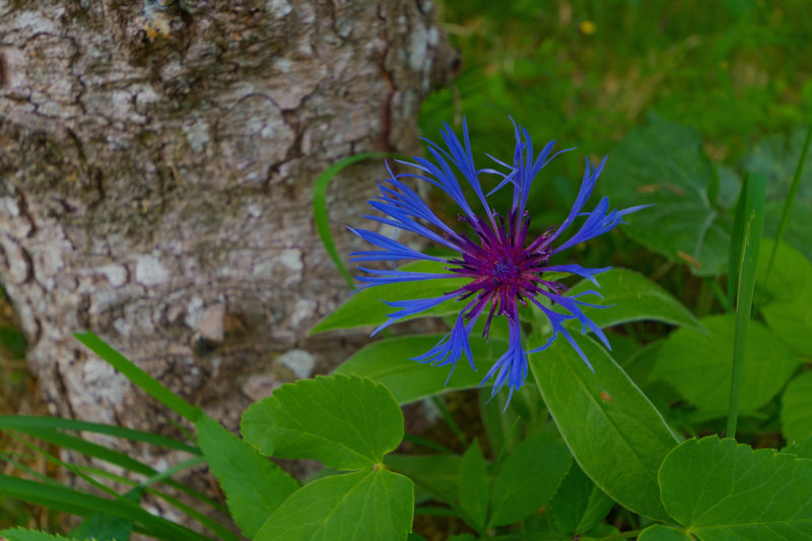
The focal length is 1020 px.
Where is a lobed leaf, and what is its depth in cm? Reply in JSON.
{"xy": [327, 422], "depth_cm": 23.0}
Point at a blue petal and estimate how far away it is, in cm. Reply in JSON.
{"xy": [398, 276], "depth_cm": 22.4}
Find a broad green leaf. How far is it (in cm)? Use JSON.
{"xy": [605, 423], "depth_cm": 23.4}
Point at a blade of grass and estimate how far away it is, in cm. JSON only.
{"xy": [746, 284], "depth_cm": 22.6}
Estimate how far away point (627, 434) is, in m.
0.232
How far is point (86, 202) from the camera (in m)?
0.288
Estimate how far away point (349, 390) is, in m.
0.226
